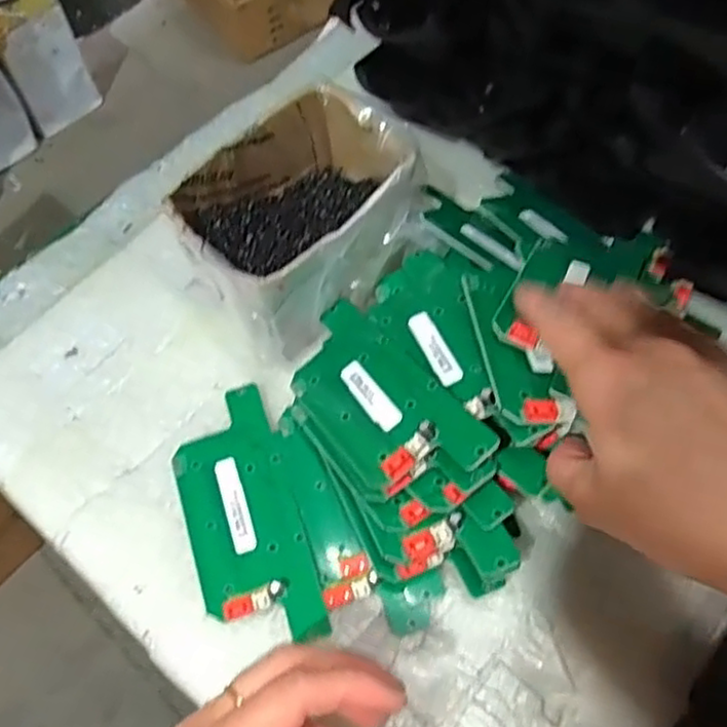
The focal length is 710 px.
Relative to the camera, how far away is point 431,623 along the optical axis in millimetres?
336

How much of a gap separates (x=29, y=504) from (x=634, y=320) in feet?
1.025

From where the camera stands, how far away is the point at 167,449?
0.382 metres

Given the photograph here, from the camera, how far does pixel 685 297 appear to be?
0.388 m

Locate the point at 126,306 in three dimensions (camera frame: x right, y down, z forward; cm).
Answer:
(-14.3, -3.4, 42.8)

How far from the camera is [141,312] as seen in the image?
426mm

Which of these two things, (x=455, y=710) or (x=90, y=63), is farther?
(x=90, y=63)

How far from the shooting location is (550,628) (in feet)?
1.086

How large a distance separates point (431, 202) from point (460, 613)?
224 mm

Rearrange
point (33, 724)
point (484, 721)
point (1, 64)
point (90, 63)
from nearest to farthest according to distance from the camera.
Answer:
point (484, 721)
point (33, 724)
point (1, 64)
point (90, 63)

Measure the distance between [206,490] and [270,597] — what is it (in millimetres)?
67

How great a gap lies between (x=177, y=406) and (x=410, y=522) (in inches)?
6.04

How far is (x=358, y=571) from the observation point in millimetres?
341

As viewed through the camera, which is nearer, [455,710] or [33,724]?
[455,710]

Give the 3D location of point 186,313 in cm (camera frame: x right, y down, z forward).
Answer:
(-10.6, -3.0, 42.7)

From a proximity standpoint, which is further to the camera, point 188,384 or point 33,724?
point 33,724

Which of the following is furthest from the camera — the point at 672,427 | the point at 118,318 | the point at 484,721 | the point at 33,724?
the point at 33,724

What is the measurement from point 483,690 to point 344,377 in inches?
6.24

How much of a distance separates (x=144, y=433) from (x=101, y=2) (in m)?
1.782

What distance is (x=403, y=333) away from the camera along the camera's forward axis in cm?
36.7

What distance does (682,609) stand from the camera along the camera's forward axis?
33.5cm

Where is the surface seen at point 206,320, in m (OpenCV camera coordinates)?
(-0.093, -0.025, 0.424)

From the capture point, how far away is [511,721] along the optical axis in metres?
0.313
